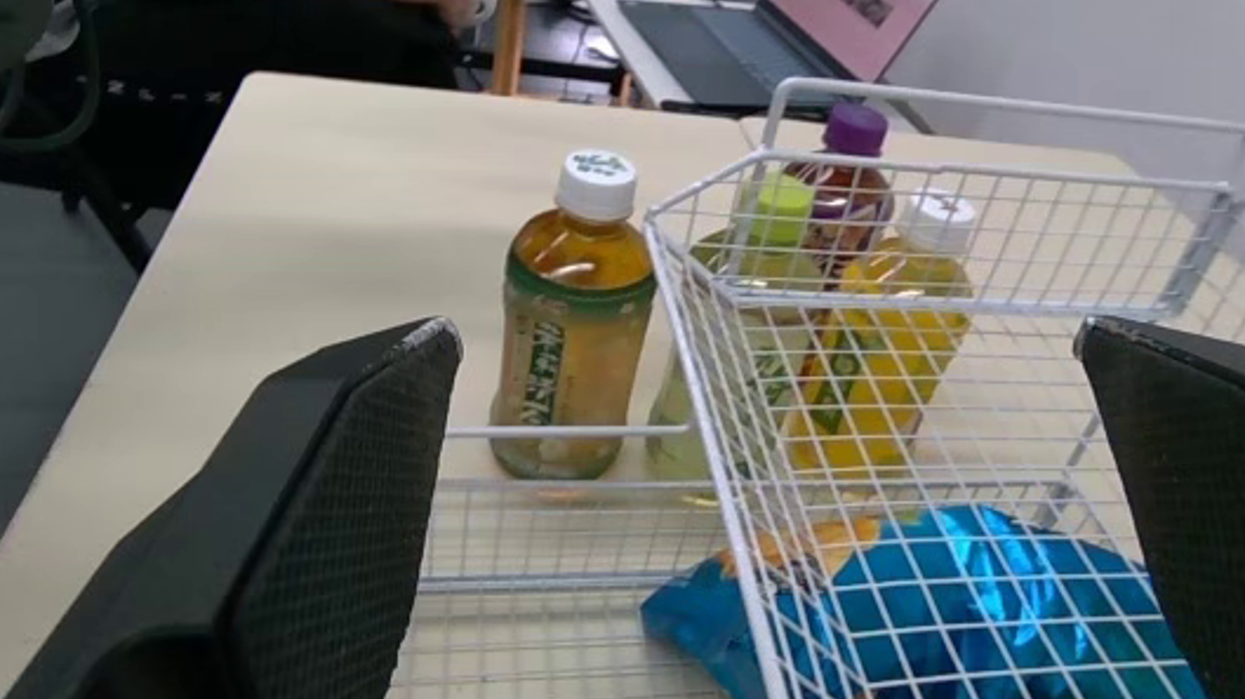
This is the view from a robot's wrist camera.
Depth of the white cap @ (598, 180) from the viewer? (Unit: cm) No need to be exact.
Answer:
Approx. 34 cm
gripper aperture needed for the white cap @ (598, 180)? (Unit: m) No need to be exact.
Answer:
Approx. 0.03 m
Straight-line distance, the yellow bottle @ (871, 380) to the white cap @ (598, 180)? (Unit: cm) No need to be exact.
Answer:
Approx. 14 cm
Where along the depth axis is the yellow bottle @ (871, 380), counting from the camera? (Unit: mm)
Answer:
Approx. 379 mm
